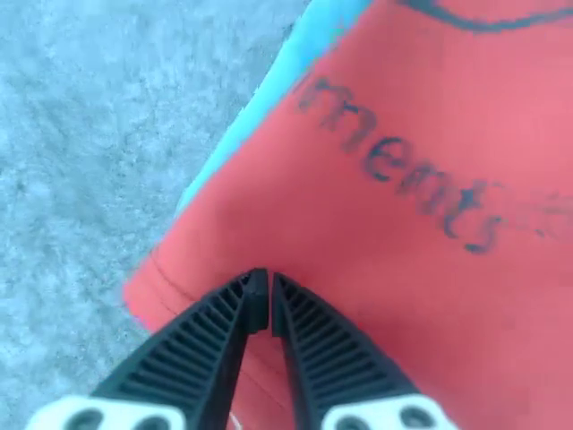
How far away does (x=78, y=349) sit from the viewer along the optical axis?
7.20 inches

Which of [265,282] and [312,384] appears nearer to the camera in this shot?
[312,384]

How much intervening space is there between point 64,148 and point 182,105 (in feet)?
0.185

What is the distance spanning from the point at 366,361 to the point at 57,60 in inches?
7.28

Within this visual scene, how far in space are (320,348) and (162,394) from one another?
36 mm

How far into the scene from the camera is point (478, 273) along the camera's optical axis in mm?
123

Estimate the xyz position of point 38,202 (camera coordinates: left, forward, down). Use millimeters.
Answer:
(116, 182, -6)

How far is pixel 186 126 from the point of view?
18.3 centimetres

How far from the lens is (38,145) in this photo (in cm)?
18.2

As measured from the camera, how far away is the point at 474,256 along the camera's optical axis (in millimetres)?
123

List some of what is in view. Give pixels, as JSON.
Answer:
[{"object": "red shirt", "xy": [403, 224]}, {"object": "light blue shirt", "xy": [269, 107]}]

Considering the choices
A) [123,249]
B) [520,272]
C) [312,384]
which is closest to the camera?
[312,384]

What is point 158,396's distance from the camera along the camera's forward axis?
0.263 ft

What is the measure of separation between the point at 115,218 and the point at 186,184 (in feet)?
0.115

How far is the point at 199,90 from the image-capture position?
0.600ft

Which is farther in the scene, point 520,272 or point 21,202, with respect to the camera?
point 21,202

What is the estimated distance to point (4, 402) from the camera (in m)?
0.183

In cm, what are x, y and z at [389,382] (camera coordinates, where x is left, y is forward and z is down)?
(-2.0, 8.5, 3.5)
